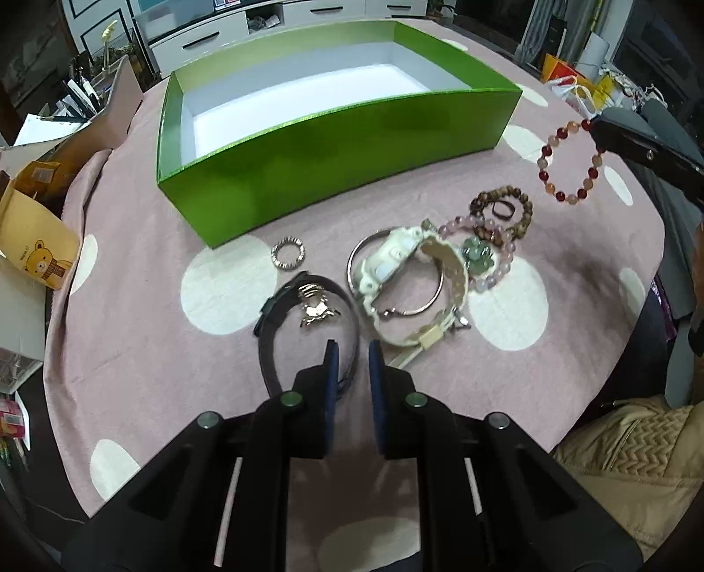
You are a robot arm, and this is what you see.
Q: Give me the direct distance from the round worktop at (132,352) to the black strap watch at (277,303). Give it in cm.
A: Around 12.1 cm.
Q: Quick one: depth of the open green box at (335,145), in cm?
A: It's about 14.5 cm away.
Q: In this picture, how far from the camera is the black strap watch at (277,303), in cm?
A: The depth is 15.1 cm.
